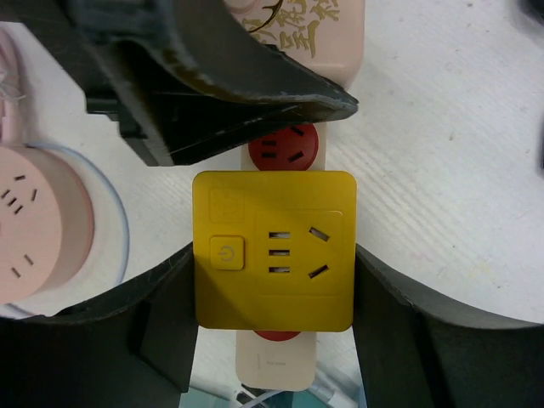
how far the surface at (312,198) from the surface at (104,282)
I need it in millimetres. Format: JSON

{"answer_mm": 182}

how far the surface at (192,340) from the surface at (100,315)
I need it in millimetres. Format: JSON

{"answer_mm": 59}

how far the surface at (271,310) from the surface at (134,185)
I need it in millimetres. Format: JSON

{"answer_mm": 147}

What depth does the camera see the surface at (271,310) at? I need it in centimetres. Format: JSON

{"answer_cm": 11.9}

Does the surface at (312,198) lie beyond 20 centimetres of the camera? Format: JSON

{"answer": false}

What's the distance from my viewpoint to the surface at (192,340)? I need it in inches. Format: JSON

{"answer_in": 4.8}

